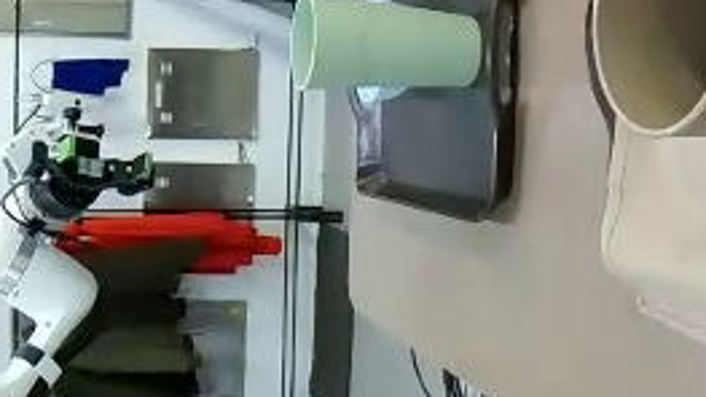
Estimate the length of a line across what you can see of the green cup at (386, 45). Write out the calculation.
Real span ≈ 7.0 cm
Endpoints: (386, 4), (386, 84)
Span in the image = 84 − 4 = 80 px
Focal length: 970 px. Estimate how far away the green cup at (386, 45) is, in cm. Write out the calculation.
Depth = focal length × real span ÷ span in the image = 970 × 7.0 ÷ 80 = 84.9 cm
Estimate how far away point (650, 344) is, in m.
0.593
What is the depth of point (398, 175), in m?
1.054
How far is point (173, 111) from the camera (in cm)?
447.4
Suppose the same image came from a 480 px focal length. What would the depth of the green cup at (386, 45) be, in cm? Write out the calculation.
Depth = focal length × real span ÷ span in the image = 480 × 7.0 ÷ 80 = 42.0 cm
